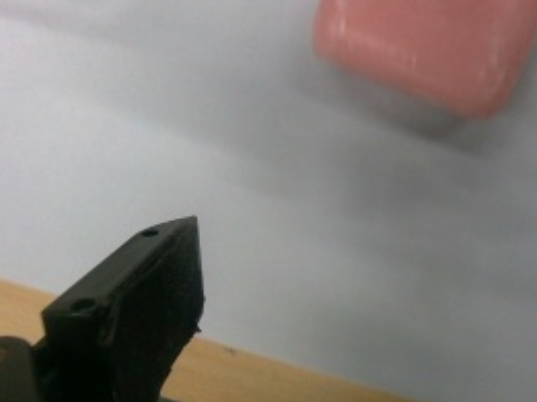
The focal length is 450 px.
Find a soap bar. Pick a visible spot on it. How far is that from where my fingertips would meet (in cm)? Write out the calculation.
Where the fingertips would meet: pixel (374, 248), depth ≈ 11.2 cm
Soap bar: pixel (439, 31), depth ≈ 10.7 cm
Ahead = object depth − fingertip depth = 10.7 − 11.2 = -0.5 cm
Right of the fingertips ≈ 1.5 cm
Down from the fingertips ≈ -5.2 cm
Total distance = √(ahead² + right² + down²) = √((-0.5)² + 1.5² + (-5.2)²) = 5.4 cm
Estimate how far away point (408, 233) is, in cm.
15.0
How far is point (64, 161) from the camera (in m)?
0.156
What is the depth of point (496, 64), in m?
0.107
